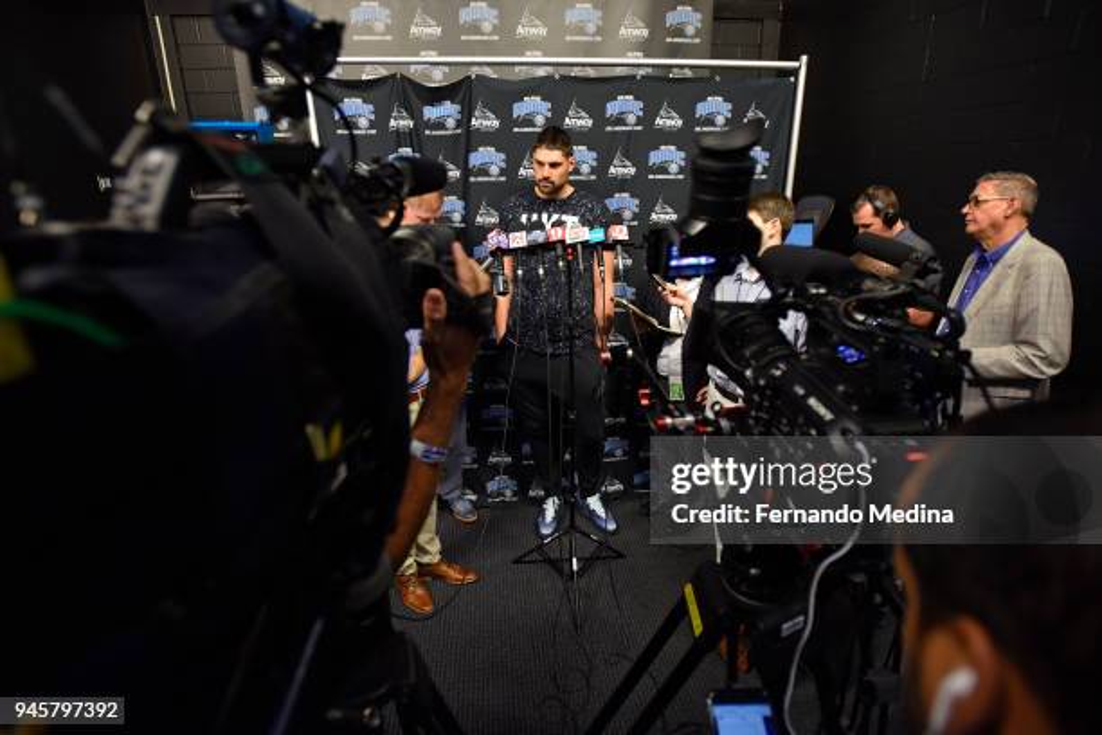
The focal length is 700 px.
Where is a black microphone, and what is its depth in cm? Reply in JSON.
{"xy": [805, 267], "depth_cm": 154.7}
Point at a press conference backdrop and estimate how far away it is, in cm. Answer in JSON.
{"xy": [595, 119], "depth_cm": 391.3}
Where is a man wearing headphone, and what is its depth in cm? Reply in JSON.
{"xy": [892, 226], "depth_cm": 361.0}
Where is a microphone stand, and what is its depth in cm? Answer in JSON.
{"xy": [571, 530], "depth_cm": 304.5}
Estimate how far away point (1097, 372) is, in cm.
271.9
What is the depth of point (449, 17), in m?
4.549
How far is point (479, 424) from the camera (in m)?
3.806
